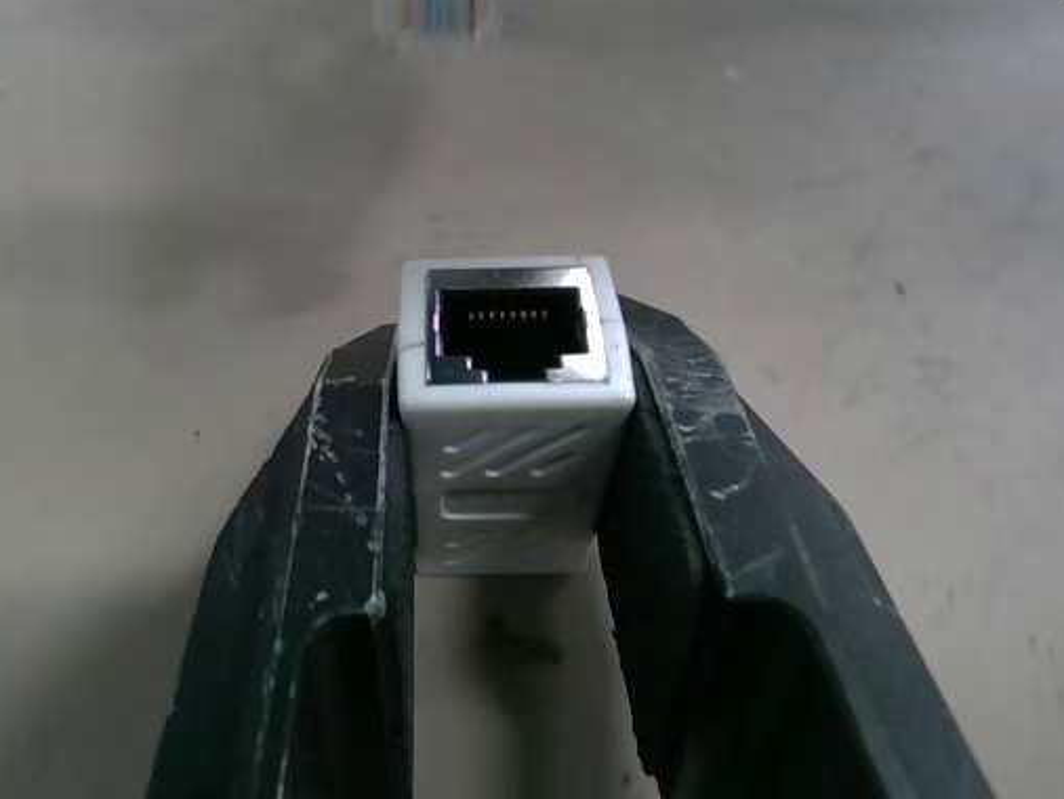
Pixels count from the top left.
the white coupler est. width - 2.0 centimeters
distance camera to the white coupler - 7.3 centimeters
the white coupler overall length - 3.4 centimeters
